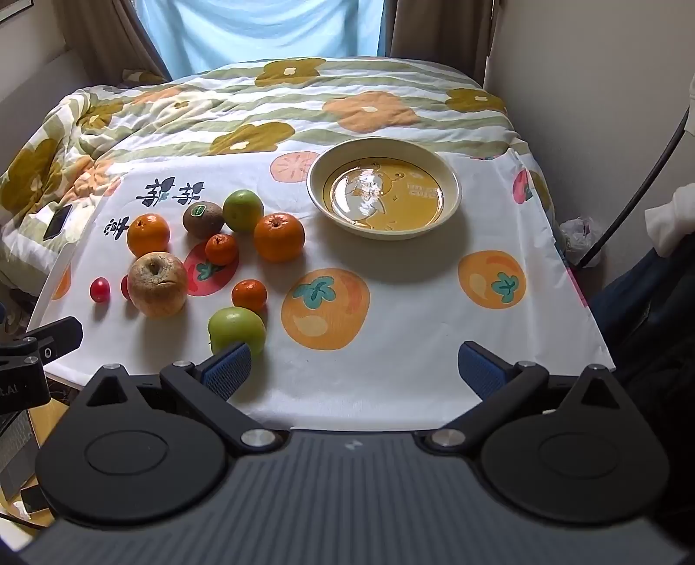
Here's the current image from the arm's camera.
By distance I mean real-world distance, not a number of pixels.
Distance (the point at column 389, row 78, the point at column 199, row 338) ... 114 cm.
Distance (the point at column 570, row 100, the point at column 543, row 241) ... 82 cm.
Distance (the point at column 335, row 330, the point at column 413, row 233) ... 14 cm.
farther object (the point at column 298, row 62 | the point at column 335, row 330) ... The point at column 298, row 62.
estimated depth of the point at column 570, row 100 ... 76 cm.
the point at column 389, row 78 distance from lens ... 107 cm.
